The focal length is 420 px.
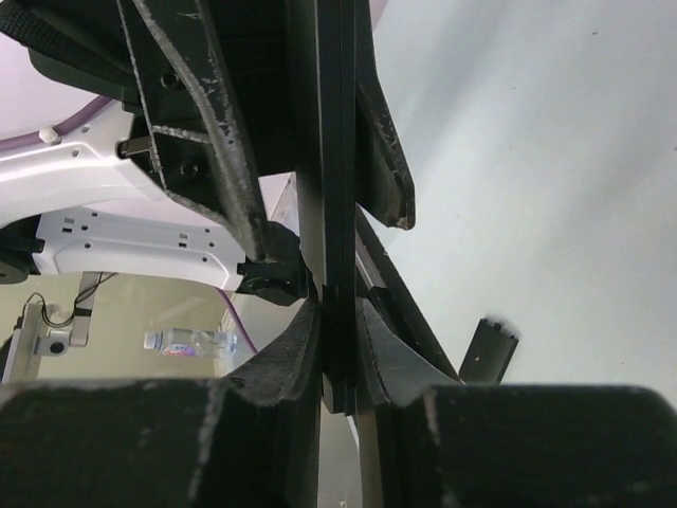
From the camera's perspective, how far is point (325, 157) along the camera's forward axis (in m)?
0.10

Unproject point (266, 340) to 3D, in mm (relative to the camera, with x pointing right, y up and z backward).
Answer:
(-145, -156, -777)

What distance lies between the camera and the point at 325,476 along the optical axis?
519mm

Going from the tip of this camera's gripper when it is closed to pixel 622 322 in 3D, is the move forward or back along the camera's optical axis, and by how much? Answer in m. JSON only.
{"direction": "forward", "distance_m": 0.111}

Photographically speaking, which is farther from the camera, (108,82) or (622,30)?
(622,30)

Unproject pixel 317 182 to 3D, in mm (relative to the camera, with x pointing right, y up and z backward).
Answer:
(-7, 20, -113)

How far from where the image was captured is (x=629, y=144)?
27.4cm

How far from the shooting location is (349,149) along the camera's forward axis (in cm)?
10.5

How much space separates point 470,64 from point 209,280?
358mm

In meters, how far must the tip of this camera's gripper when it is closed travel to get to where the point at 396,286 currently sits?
0.33

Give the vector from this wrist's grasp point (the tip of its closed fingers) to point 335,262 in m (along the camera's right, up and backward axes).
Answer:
(-0.001, 0.015, 0.032)

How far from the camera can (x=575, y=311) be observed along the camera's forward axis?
28.7 centimetres

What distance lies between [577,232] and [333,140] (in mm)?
258

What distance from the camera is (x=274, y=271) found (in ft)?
1.52

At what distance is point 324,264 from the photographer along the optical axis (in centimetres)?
11.8

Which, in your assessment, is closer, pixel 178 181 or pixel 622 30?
pixel 178 181

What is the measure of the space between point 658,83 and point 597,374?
193mm

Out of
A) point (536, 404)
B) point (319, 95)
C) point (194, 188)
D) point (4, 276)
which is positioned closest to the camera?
point (536, 404)

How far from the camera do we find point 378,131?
105 mm

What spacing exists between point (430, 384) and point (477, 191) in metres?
0.34

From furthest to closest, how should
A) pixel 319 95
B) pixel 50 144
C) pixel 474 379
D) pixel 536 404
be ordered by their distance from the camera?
pixel 474 379 → pixel 50 144 → pixel 319 95 → pixel 536 404

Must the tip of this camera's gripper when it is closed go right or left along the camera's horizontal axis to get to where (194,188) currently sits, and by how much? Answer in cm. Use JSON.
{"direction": "left", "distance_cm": 4.9}

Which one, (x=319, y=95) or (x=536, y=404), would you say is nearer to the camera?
(x=536, y=404)

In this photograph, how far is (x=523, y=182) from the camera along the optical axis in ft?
1.13

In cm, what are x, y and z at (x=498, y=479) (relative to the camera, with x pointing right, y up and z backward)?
(1.1, -1.6, -3.0)

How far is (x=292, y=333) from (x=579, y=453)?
79mm

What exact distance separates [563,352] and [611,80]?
7.75 inches
